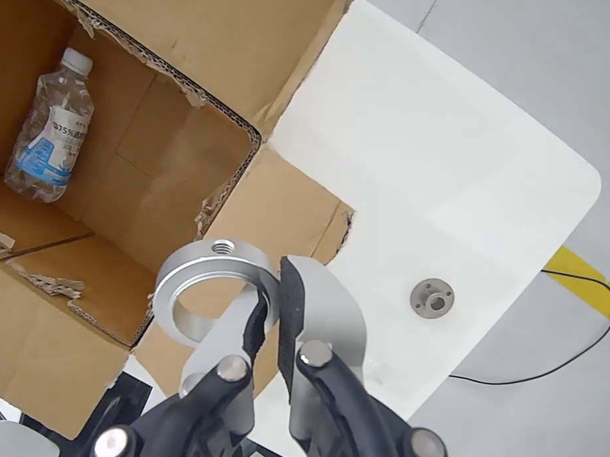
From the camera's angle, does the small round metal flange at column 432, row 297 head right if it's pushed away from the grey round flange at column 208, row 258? Yes
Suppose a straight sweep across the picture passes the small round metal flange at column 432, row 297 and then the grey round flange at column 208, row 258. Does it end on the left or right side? Left
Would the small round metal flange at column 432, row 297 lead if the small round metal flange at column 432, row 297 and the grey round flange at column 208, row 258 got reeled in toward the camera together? No
